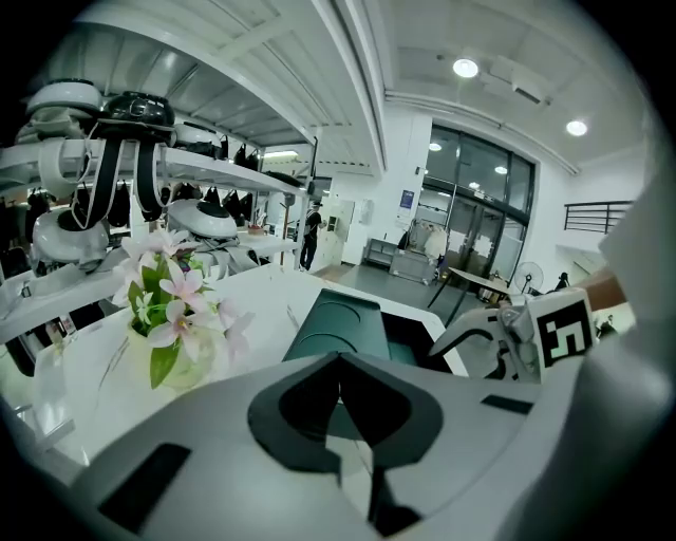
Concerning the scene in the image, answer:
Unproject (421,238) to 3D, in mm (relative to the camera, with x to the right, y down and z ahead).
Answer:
(2226, -871, 3885)

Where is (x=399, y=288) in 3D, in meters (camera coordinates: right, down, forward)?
(1.253, 0.359, 3.086)

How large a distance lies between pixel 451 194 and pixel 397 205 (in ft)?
5.16

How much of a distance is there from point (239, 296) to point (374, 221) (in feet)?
13.88

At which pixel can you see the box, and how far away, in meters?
(343, 322), 0.268 meters

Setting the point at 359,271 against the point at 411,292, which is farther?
the point at 359,271

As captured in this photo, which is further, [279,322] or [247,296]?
[247,296]

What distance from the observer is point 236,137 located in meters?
0.96

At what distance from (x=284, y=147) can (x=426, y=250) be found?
3.88m

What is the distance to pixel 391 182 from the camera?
378.7 centimetres

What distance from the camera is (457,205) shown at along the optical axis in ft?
11.73

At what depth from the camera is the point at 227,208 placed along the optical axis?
1.18 metres

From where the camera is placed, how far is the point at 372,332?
26.0cm

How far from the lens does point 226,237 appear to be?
2.324 ft

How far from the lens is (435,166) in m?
3.51

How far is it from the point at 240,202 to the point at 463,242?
5.02 m

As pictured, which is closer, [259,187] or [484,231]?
[259,187]

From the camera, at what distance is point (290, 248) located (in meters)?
1.26
